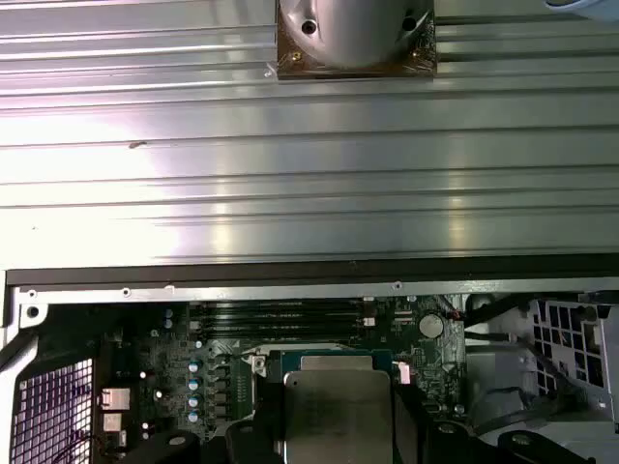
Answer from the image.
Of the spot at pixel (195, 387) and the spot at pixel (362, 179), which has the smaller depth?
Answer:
spot at pixel (195, 387)
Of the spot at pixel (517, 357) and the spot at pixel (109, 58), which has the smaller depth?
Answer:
spot at pixel (517, 357)
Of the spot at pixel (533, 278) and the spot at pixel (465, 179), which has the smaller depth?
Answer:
spot at pixel (533, 278)
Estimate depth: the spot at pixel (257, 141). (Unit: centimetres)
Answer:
38.4
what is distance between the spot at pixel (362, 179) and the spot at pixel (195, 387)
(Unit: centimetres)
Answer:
24.3
